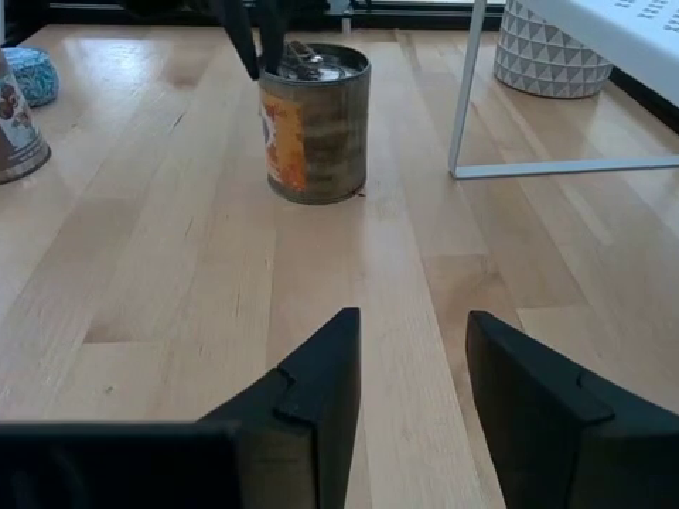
Where along the depth axis is the can at (314,119), counting from the camera, in centimetres? Leave out the unit. 30.3
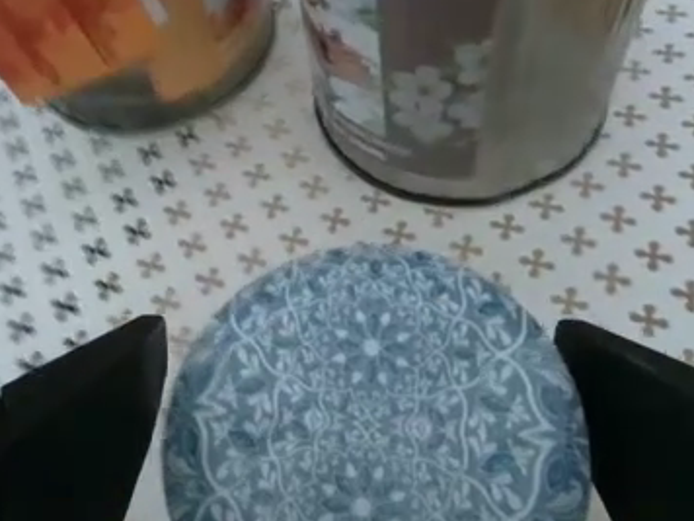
Where along the depth axis is the blue disc at (375,389), counting from the camera, in centimetres? Leave out the unit. 9.5
